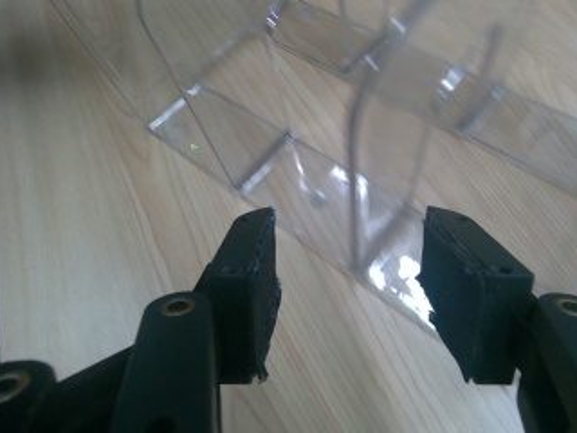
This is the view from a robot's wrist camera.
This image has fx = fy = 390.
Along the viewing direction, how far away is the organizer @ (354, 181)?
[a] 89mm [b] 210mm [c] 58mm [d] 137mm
b
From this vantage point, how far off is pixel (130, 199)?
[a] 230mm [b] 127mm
a
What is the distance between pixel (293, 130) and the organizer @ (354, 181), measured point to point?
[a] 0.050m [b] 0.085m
a
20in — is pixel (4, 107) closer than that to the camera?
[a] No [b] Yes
b
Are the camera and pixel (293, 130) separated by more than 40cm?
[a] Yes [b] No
b
